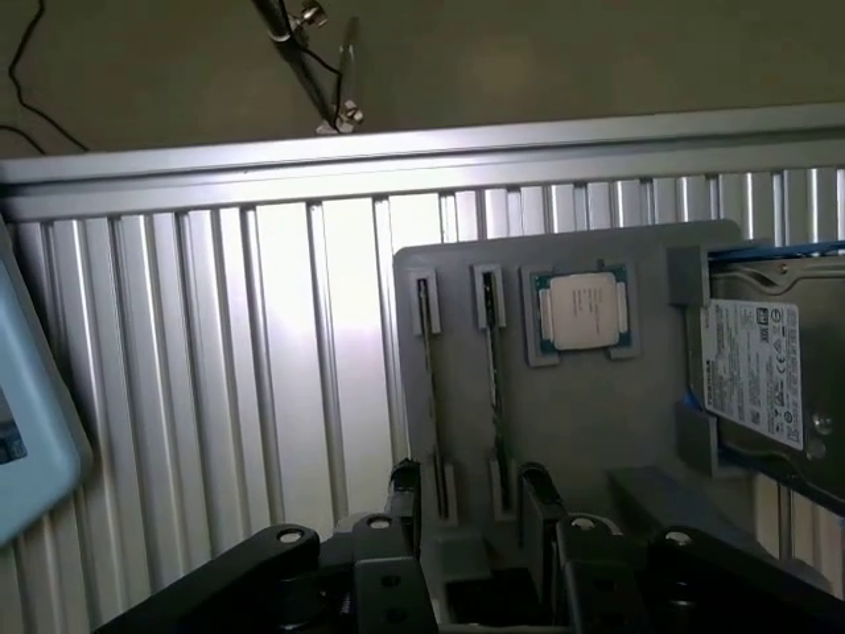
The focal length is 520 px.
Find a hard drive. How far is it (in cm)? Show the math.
Location: (773, 324)
Endpoints: (771, 250), (771, 476)
Apparent size = 476 - 250 = 226 px
Physical size ≈ 10.4 cm
Depth = focal length · physical size / apparent size = 520 · 10.4 / 226 = 23.9 cm
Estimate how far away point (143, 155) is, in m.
0.30
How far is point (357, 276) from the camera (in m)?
0.31
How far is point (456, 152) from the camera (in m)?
0.31
